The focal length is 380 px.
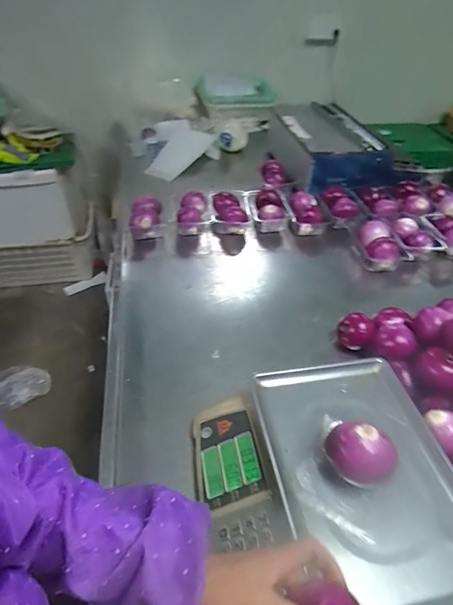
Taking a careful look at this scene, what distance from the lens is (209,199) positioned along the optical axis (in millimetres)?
1102

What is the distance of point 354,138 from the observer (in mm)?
1183

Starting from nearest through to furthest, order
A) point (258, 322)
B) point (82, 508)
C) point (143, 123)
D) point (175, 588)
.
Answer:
point (175, 588), point (82, 508), point (258, 322), point (143, 123)

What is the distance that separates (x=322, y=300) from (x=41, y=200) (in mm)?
1227

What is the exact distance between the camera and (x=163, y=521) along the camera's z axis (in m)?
0.31

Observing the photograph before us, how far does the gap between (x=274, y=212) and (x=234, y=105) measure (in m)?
0.84

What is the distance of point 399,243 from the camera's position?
0.98m

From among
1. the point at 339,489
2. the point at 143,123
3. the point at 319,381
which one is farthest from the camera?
the point at 143,123

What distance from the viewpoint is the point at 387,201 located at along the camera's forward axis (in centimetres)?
113.9

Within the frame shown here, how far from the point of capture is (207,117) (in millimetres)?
1619

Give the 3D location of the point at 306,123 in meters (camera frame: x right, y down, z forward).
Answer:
(0.260, -0.586, 1.233)

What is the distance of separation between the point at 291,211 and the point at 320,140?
285mm

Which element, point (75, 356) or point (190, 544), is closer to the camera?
point (190, 544)

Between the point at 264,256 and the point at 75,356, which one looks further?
the point at 75,356

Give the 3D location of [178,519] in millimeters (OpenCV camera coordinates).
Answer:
(-41, 181, 315)

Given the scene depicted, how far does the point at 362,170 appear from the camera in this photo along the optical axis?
1.19 meters

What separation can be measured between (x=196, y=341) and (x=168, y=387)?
0.13m

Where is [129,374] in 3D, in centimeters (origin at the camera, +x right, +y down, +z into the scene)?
(-18.5, 13.8, 71.9)

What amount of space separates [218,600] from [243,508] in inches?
9.92

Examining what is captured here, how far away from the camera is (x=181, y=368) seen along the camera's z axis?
0.76 m

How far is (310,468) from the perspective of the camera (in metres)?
0.51

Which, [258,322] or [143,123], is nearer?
[258,322]

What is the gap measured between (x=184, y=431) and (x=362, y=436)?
32.2 cm
